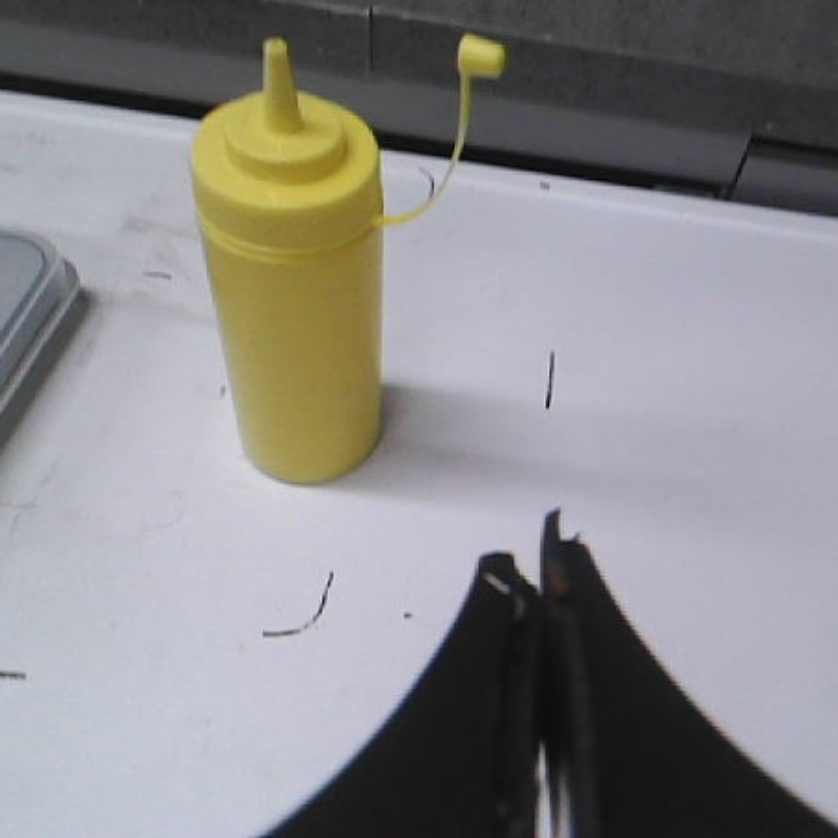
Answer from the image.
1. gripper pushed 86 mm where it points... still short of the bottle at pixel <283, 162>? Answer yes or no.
Yes
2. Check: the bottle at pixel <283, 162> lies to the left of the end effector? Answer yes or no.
Yes
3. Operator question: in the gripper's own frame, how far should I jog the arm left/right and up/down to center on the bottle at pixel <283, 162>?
Left: 77 mm, up: 31 mm
